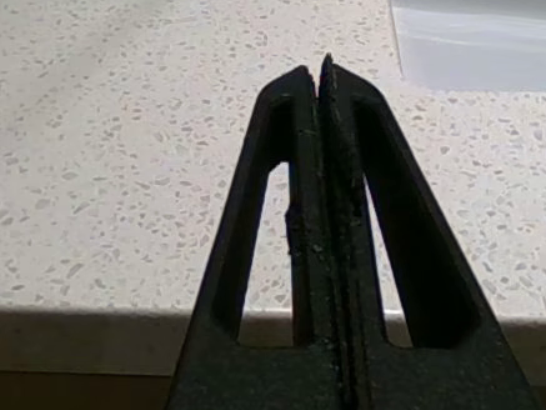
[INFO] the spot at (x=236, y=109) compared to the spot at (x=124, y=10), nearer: spot at (x=236, y=109)
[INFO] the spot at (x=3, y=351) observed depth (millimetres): 305
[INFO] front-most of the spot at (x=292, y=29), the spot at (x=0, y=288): spot at (x=0, y=288)
